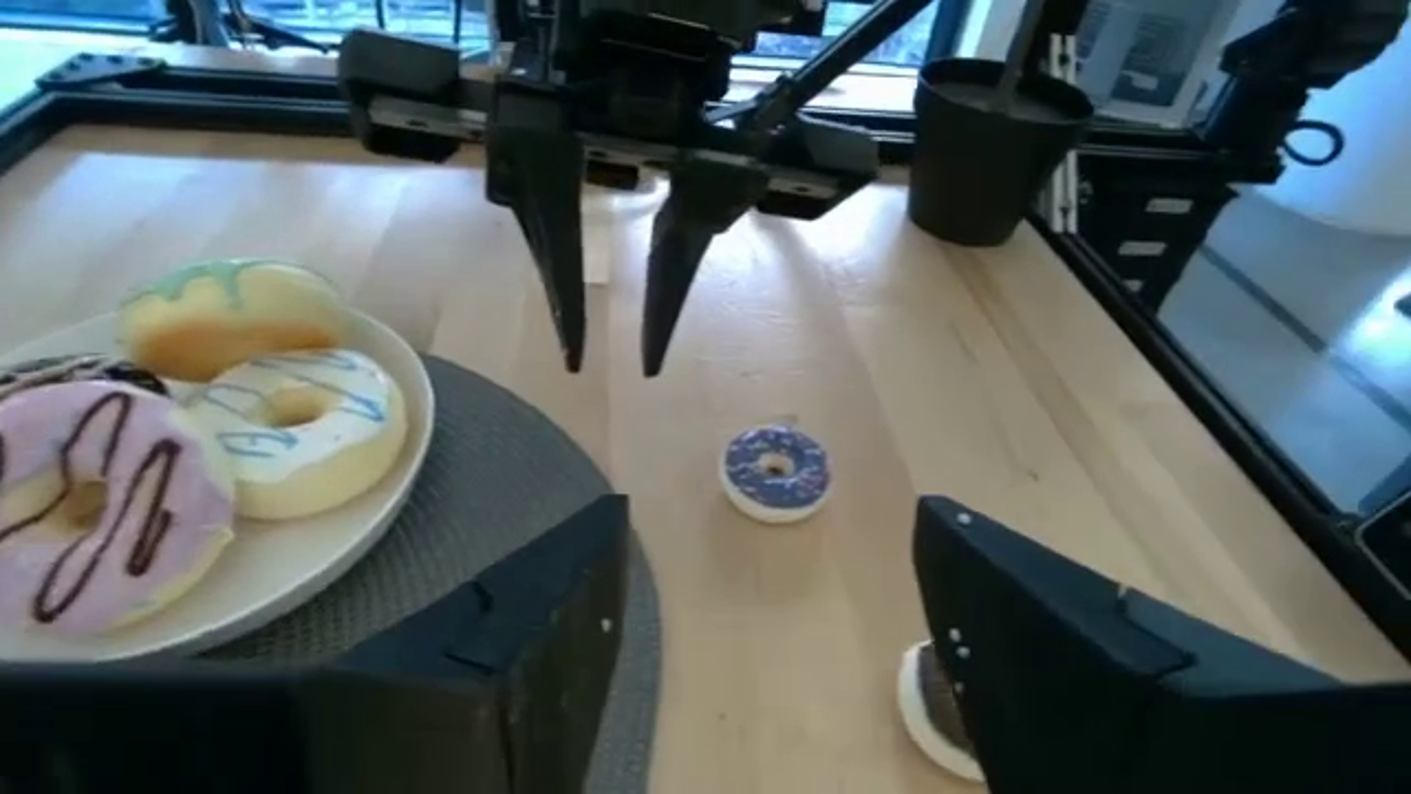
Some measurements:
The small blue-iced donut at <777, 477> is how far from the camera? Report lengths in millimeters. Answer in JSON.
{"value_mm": 310}
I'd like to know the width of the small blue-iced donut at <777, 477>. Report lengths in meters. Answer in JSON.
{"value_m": 0.048}
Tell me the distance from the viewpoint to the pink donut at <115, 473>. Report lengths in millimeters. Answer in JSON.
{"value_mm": 227}
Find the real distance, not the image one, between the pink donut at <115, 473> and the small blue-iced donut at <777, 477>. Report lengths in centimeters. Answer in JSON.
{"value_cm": 23.5}
